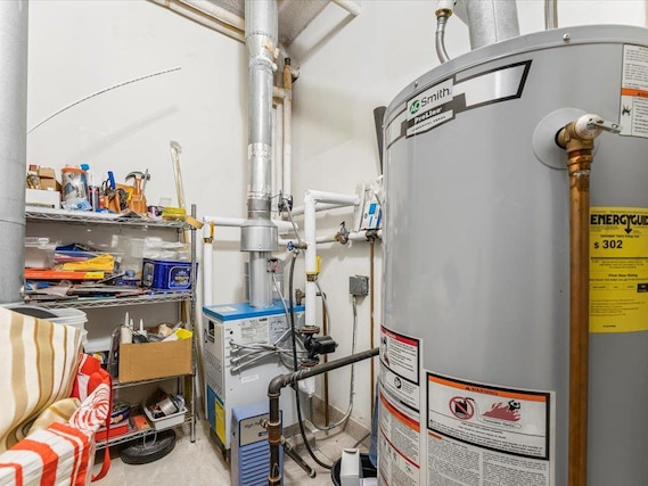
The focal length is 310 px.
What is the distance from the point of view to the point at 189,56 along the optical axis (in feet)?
7.00

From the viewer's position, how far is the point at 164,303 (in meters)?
2.00

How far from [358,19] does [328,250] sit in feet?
4.93

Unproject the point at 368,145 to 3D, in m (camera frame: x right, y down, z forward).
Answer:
(0.26, -0.59, 1.87)

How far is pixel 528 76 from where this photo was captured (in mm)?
479

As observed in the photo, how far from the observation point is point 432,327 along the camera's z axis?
1.82 feet

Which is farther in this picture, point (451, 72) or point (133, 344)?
point (133, 344)

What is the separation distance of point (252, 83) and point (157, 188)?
91 centimetres

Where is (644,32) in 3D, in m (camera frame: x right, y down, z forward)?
(0.47, -0.31, 0.48)

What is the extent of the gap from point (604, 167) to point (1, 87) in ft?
4.16

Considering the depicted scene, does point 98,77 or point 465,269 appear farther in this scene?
point 98,77

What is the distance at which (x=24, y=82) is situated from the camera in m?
0.80

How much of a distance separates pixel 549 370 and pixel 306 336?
50.5 inches

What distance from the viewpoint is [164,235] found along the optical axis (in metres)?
2.01

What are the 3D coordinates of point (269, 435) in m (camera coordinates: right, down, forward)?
(-0.22, 0.78, 1.25)

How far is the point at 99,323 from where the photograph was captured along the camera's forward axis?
5.82ft

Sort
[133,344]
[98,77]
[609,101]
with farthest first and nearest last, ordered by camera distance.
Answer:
[98,77] > [133,344] > [609,101]

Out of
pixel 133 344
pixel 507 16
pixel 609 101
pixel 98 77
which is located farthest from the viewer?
pixel 98 77

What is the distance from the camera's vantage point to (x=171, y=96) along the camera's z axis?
81.2 inches

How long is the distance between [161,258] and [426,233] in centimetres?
161

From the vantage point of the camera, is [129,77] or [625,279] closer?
[625,279]

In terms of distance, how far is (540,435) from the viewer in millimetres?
464

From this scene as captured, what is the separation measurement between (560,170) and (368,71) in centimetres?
172
